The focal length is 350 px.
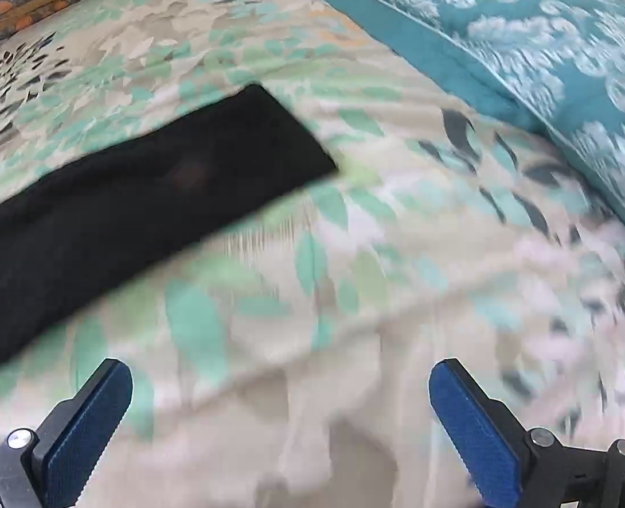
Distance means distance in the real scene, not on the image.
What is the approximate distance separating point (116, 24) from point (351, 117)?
0.441 metres

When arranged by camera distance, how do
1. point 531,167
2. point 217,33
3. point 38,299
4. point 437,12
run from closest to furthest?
point 38,299 < point 531,167 < point 437,12 < point 217,33

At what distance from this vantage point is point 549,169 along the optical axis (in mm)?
243

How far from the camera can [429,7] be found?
0.301m

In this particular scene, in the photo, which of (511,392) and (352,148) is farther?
(352,148)

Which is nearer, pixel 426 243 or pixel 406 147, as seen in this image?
pixel 426 243

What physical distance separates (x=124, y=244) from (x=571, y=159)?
35.2 cm

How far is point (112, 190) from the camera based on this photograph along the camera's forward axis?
23.7 centimetres

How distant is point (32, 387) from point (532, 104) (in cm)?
42.0

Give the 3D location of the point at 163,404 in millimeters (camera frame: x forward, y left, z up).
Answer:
(166, 79, -82)

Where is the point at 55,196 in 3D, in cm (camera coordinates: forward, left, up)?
(23.6, 21.4, 5.0)

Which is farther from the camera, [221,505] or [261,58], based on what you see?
[261,58]

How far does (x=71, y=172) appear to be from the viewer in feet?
0.814

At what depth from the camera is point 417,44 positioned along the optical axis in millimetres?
322

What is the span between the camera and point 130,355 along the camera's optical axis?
0.591ft

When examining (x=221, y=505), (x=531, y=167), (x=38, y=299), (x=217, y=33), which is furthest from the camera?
(x=217, y=33)

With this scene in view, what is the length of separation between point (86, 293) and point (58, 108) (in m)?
0.274

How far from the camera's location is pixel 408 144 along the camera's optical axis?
0.830 feet

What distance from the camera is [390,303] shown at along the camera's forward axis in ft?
0.632

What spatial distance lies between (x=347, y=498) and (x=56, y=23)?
0.854 metres

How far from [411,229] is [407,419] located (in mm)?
114

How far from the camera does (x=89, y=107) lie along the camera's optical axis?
303 millimetres

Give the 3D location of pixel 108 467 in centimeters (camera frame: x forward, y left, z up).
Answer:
(14.5, 11.0, -11.9)
